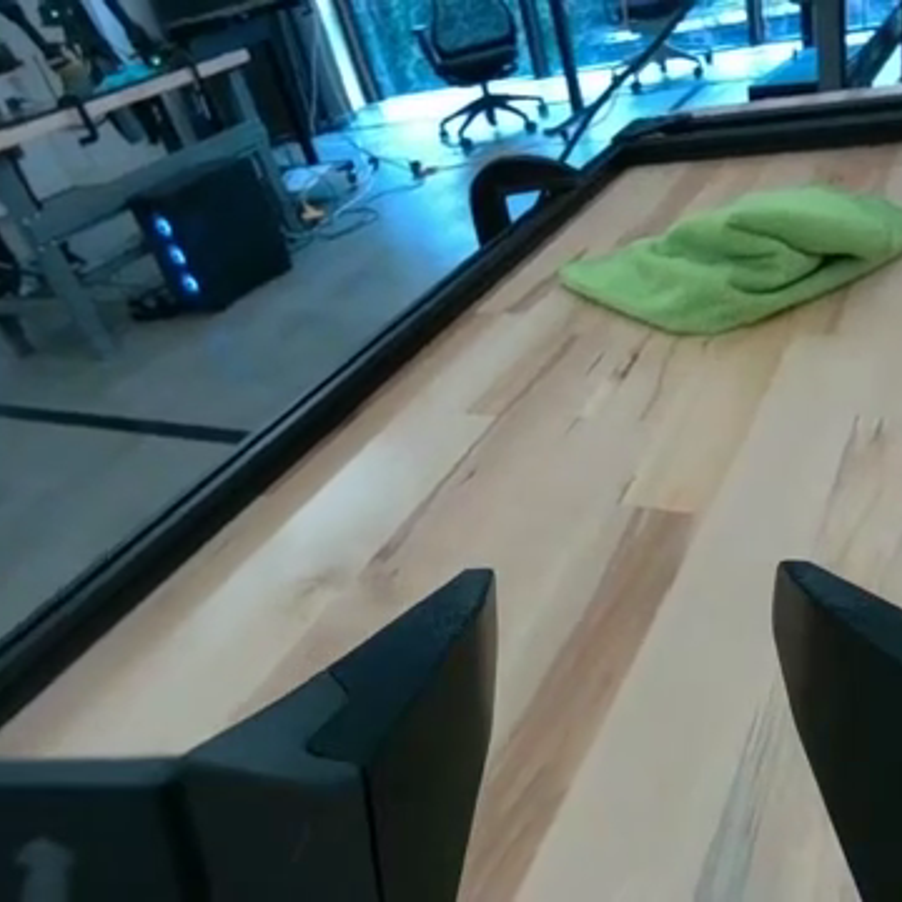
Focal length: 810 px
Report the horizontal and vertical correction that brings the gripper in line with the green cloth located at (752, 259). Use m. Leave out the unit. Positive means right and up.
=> 0.095, 0.007
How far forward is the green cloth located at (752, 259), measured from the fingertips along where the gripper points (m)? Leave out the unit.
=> 0.354
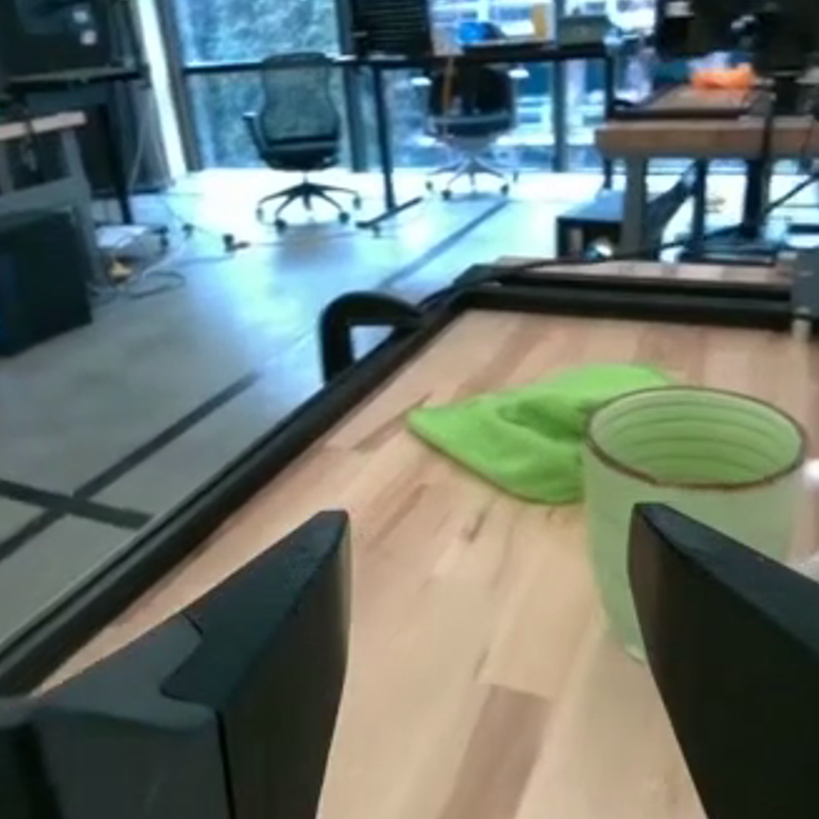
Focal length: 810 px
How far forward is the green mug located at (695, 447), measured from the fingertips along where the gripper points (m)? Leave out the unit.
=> 0.241
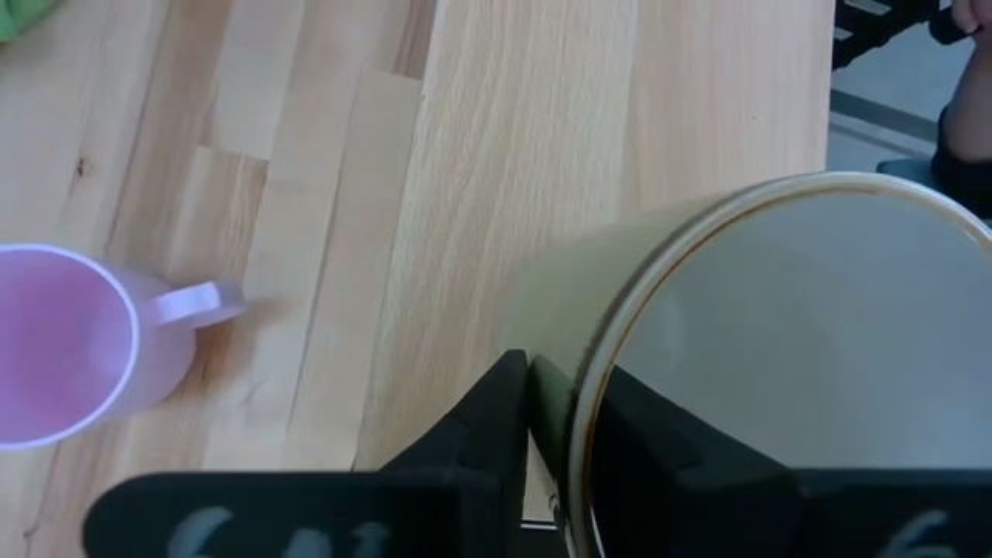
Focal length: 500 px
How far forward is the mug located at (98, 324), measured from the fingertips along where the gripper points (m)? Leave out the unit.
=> 0.166
